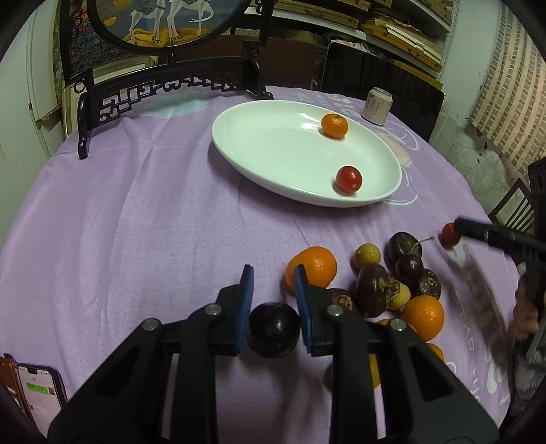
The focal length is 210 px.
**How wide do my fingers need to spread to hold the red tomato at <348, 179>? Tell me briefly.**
To fit around the red tomato at <348, 179>, the fingers should spread 3.0 cm.

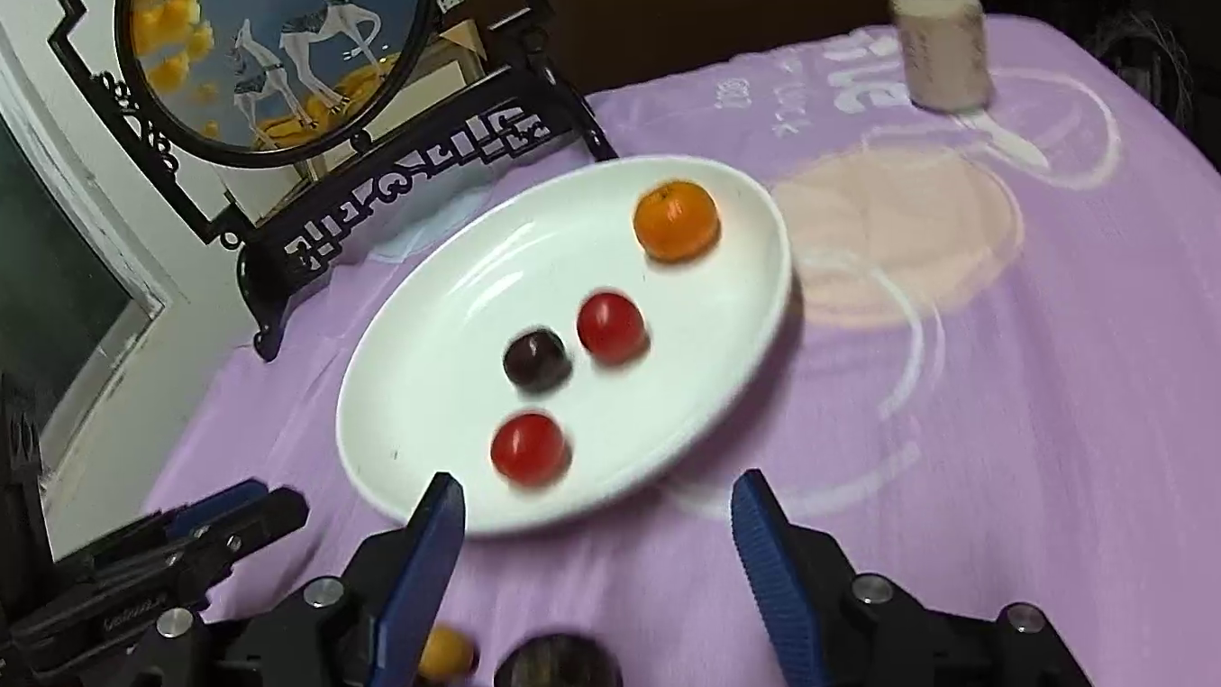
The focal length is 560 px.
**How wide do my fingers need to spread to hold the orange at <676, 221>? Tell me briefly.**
To fit around the orange at <676, 221>, the fingers should spread 4.6 cm.

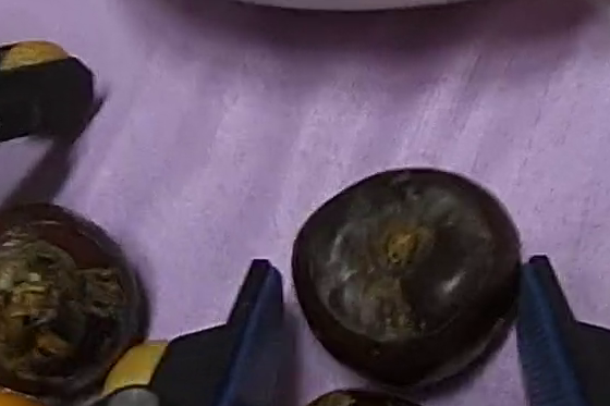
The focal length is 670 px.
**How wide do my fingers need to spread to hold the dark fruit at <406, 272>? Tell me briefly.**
To fit around the dark fruit at <406, 272>, the fingers should spread 4.1 cm.

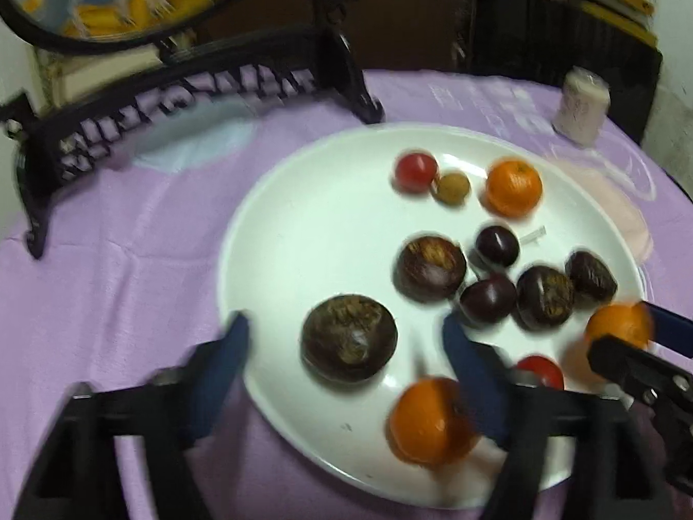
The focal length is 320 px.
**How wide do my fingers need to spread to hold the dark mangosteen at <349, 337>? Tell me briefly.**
To fit around the dark mangosteen at <349, 337>, the fingers should spread 4.2 cm.

